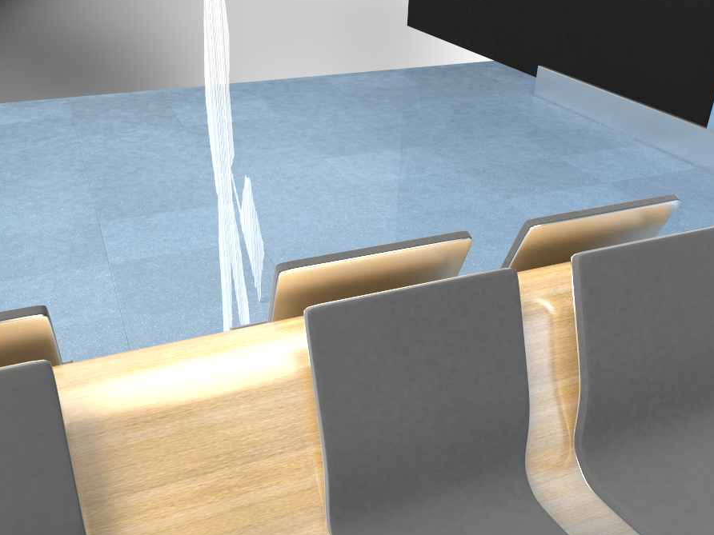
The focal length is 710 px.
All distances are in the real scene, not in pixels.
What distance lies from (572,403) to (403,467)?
0.49 metres

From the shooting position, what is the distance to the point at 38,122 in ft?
17.1

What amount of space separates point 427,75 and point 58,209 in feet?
12.8

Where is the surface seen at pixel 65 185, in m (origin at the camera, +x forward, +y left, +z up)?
(4.20, 1.74, 0.49)

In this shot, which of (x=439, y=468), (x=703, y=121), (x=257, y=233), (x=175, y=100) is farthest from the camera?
(x=175, y=100)

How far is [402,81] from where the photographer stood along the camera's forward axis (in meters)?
6.47

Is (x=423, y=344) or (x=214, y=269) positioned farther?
(x=214, y=269)

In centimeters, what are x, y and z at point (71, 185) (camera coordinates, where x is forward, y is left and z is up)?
(419, 170, 49)

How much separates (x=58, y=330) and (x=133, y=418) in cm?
171

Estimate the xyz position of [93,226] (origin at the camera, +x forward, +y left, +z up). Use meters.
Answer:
(3.72, 1.39, 0.22)

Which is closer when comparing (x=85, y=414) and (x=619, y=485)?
(x=85, y=414)

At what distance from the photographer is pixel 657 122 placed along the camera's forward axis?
195 inches

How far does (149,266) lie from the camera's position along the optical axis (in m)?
3.35

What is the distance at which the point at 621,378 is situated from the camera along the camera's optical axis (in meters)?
1.70

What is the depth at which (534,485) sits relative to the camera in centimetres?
174

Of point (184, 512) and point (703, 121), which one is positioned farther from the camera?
point (703, 121)

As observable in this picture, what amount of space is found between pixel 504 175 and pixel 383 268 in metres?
3.00

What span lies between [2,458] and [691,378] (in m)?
1.57

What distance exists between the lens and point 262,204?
4019 millimetres

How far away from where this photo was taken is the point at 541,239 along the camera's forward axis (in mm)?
1833

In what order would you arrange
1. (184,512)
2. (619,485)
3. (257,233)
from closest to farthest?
1. (184,512)
2. (619,485)
3. (257,233)

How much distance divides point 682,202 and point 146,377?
3.66 metres

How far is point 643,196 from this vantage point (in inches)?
167
